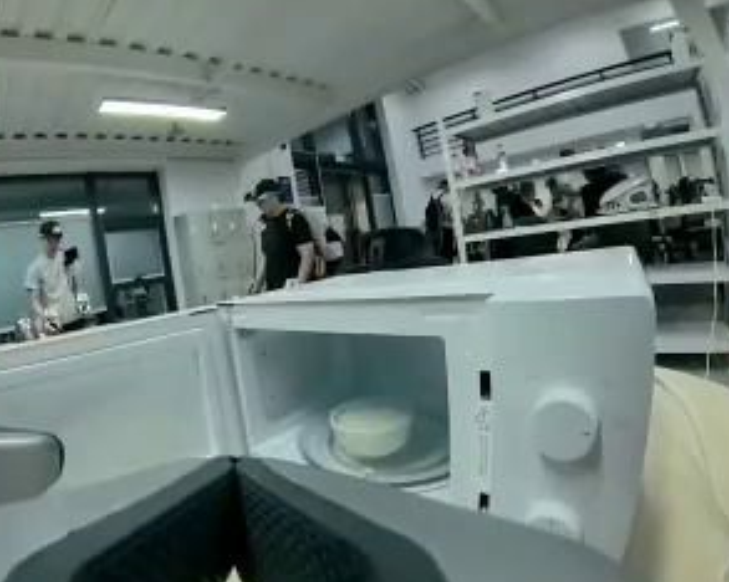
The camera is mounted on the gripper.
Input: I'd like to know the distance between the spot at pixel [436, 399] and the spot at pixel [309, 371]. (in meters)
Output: Around 0.20 m.
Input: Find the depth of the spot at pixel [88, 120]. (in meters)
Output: 3.02 m.
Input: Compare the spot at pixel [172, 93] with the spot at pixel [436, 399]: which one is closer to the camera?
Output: The spot at pixel [436, 399] is nearer.
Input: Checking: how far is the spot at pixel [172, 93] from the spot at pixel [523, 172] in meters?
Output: About 3.22 m.
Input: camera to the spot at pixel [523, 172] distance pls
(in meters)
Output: Roughly 2.84 m.
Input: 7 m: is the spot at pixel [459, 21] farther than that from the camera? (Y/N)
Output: N
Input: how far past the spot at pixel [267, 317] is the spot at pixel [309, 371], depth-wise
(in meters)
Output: About 0.18 m further away.
